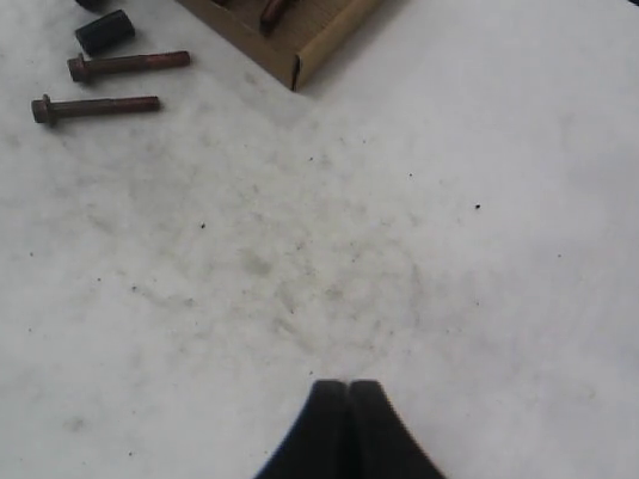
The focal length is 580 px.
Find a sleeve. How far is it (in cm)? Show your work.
Position in the image: (104, 30)
Edges: (81, 45), (129, 21)
Apparent span = sqrt((129 - 81)^2 + (45 - 21)^2) = 54 px
True span ≈ 3.4 cm
Depth = focal length * true span / apparent span = 580 * 3.4 / 54 = 36.5 cm
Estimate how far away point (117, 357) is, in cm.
34.0
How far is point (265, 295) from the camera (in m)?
0.36
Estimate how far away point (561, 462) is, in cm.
36.1
